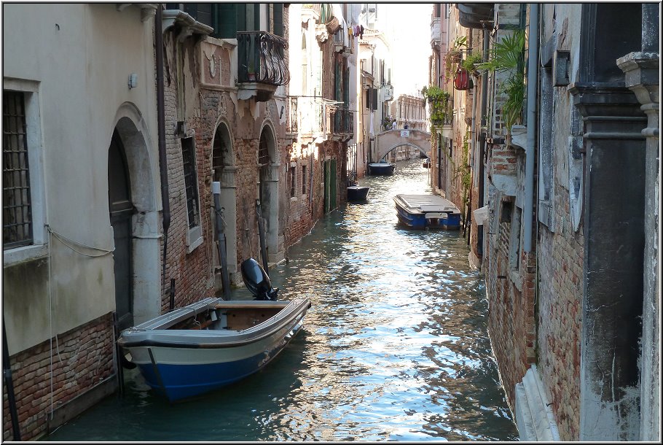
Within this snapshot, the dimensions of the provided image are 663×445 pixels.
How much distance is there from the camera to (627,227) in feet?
13.6

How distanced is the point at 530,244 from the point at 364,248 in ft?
38.5

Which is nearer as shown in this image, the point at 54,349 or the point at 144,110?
the point at 54,349

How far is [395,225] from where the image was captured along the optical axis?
2275cm

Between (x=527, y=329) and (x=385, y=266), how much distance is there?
936 cm

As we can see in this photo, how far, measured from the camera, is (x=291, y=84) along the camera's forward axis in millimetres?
18438

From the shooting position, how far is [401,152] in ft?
238

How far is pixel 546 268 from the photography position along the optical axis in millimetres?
5965

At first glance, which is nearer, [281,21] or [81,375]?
[81,375]

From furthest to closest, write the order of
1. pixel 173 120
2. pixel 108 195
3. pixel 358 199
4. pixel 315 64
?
pixel 358 199
pixel 315 64
pixel 173 120
pixel 108 195

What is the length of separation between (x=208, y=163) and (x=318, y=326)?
2.81 meters

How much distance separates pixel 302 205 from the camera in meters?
20.2

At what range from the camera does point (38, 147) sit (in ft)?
20.8

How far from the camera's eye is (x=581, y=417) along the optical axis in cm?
427

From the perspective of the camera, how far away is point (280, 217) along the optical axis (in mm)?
16547

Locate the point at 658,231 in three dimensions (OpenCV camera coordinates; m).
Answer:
(1.32, 0.04, 3.31)

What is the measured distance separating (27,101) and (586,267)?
435 cm

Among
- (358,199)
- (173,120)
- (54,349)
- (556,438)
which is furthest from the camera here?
(358,199)

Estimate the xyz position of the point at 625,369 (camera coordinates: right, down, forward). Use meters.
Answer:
(1.50, 0.75, 4.18)

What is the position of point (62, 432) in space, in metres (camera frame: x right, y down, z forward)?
(-2.19, 1.71, 6.67)

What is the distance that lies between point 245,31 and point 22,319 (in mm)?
7684

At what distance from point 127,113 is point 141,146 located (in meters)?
0.60

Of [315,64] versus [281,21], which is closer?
[281,21]
